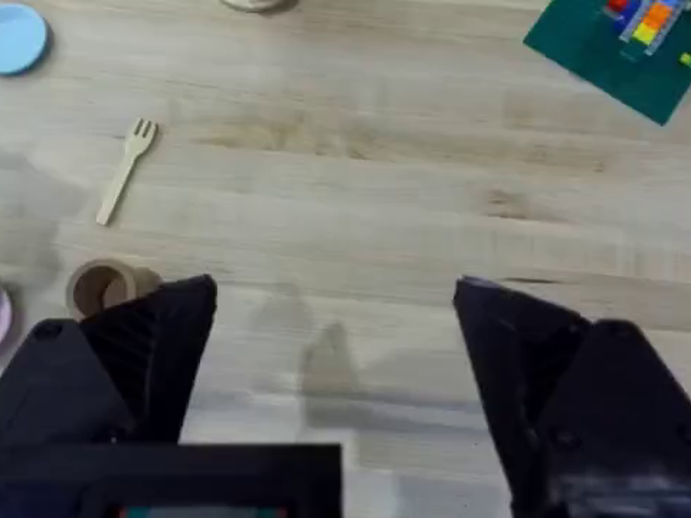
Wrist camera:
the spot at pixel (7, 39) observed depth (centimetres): 52
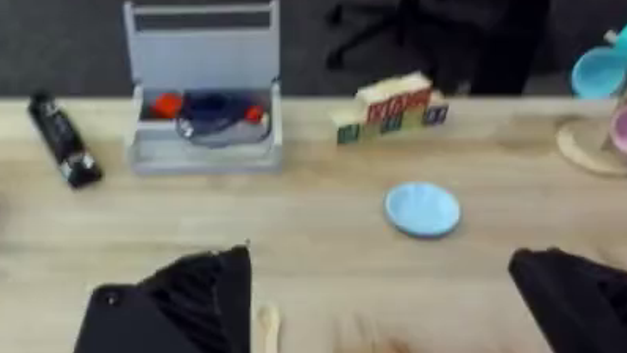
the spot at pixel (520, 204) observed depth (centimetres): 67
